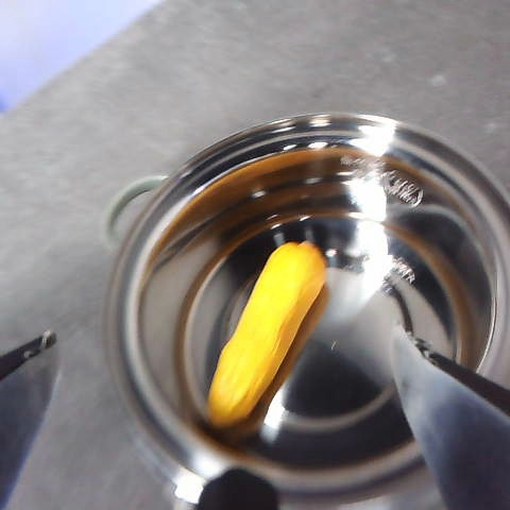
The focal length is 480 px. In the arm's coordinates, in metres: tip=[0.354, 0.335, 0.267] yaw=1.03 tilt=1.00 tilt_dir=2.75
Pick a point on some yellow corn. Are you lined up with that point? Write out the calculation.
Yellow corn: at (265, 330)
Spot straight below the gripper: (285, 460)
Gap right in the image ≈ -0.009 m
Gap up in the image ≈ 0.080 m
Image right, in the arm's axes = (cos(yaw), sin(yaw)) = (cos(1.03), sin(1.03)) = (0.515, 0.857)
Image up, in the arm's axes = (-sin(yaw), cos(yaw)) = (-0.857, 0.515)
Move = gap right · image right + gap up · image up = -0.009 · (0.515, 0.857) + 0.080 · (-0.857, 0.515) = (-0.073, 0.033) m
Goal = tip + move = (0.354, 0.335) + (-0.073, 0.033) = (0.281, 0.368) m
Length of the move = √((-0.073)² + 0.033²) = 0.080 m
Lined up (within 0.02 m)? 0.080 ≥ 0.02, so no
